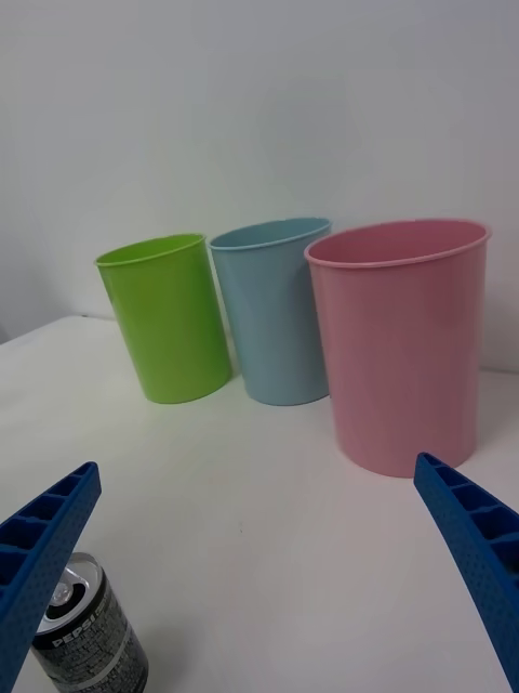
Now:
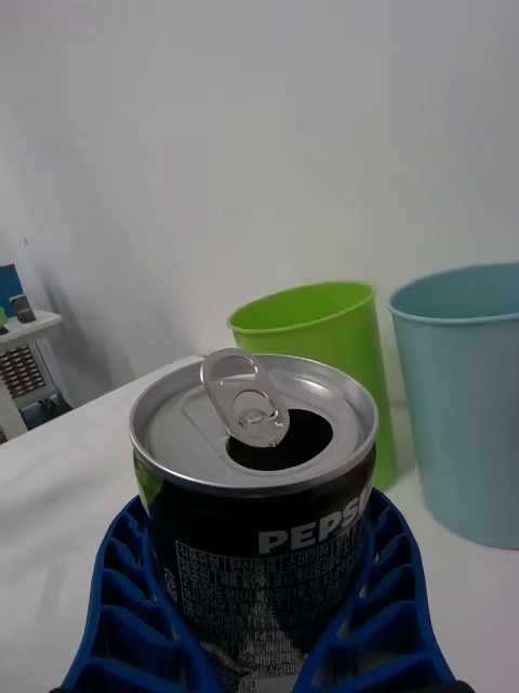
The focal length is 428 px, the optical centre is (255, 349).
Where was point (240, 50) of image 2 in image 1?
[101, 38]
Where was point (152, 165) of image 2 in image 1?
[24, 131]
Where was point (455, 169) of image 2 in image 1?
[262, 152]
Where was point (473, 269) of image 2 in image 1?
[272, 223]
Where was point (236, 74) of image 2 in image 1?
[99, 58]
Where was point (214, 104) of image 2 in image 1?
[81, 82]
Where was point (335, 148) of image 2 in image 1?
[181, 130]
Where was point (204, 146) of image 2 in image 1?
[74, 119]
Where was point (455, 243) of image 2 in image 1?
[267, 206]
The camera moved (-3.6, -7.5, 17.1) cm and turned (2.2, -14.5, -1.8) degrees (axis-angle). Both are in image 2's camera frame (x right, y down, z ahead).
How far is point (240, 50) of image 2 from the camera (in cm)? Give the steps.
Same point in image 1: (101, 38)
Lens distortion: too large to triangulate
Depth by eye ≈ 61.1 cm
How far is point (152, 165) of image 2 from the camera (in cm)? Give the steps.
Same point in image 1: (24, 131)
Lens distortion: small
Without the rotation = (24, 131) rotated by (-2.2, 14.5, 1.8) degrees = (158, 165)
Disparity in x = 158 - 152 = 6 px, too small to triangulate
Depth by eye ≈ 91.2 cm
